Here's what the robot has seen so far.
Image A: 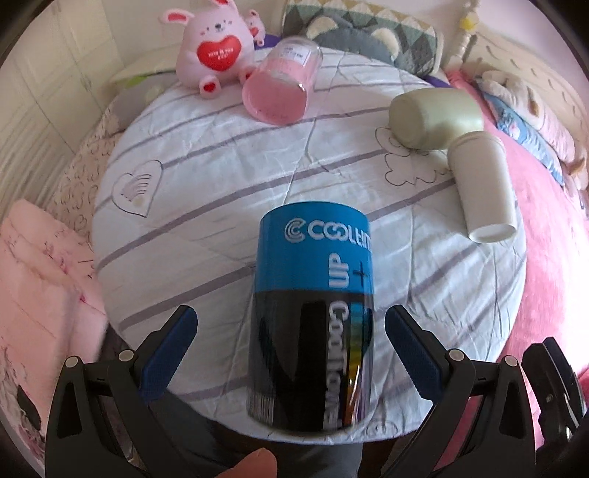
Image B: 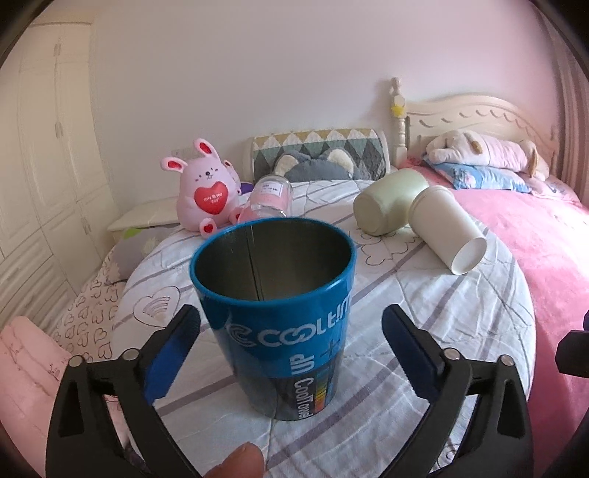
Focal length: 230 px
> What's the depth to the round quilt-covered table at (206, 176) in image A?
18.2 centimetres.
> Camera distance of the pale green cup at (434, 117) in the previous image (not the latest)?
15.9 centimetres.
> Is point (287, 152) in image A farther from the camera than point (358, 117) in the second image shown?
No.
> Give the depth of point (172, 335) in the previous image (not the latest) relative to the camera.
8.2 centimetres.
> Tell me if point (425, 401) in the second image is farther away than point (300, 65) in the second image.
No.
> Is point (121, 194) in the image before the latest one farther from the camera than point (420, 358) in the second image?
Yes.
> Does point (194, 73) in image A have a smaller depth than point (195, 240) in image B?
Yes.
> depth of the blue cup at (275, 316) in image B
6.4 centimetres.
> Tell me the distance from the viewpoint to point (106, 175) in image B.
143.0 centimetres.
